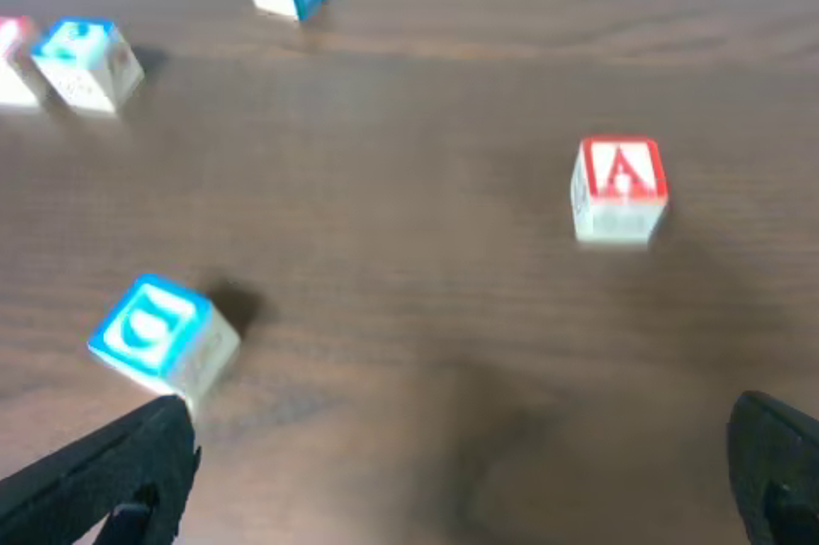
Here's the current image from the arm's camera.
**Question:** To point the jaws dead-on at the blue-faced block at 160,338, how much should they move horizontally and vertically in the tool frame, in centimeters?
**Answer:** Move 9.4 cm left and 3.2 cm down.

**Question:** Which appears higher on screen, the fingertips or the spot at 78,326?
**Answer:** In the image, the spot at 78,326 appears higher than the fingertips.

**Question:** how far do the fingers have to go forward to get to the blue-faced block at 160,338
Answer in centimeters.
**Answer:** 7.4 cm from the fingertips.

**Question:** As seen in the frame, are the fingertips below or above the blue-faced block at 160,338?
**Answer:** The fingertips appear below the blue-faced block at 160,338 in the frame.

